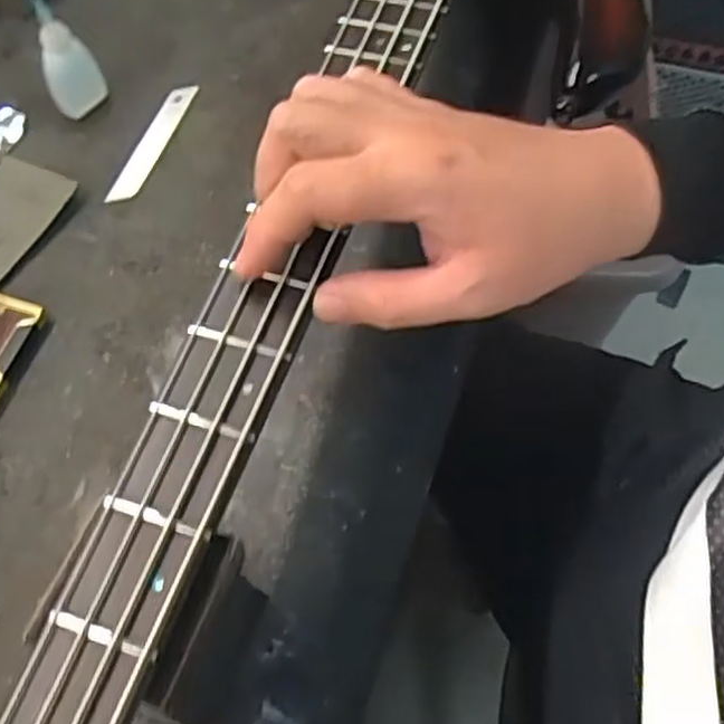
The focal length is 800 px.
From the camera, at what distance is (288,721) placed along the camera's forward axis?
35.5 cm

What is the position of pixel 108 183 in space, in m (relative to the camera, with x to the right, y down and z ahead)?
(-0.162, -0.114, 0.494)

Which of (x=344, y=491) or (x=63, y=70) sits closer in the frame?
(x=344, y=491)

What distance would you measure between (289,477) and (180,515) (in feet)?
0.383

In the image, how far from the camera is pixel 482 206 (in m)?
0.313

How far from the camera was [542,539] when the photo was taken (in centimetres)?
61.0

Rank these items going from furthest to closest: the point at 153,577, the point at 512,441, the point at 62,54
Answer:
the point at 512,441 → the point at 62,54 → the point at 153,577

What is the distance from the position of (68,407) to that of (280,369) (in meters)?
0.166

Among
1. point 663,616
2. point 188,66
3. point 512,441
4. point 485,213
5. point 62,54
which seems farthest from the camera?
point 512,441

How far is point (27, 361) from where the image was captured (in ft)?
1.435

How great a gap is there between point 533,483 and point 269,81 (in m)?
0.350

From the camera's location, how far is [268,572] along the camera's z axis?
15.23 inches

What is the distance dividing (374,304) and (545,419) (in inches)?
12.32

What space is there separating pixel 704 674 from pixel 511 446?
0.918 ft

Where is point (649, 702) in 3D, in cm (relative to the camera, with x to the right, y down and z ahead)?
(11.8, 14.0, 34.7)

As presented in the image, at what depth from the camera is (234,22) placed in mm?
556

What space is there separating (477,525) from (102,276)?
0.331 metres

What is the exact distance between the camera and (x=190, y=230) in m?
0.474

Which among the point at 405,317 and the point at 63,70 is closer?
the point at 405,317

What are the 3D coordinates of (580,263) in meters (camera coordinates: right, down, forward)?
(0.091, -0.042, 0.338)

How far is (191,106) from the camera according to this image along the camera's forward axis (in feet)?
1.714

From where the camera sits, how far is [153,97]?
0.542m

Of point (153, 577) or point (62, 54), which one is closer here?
point (153, 577)
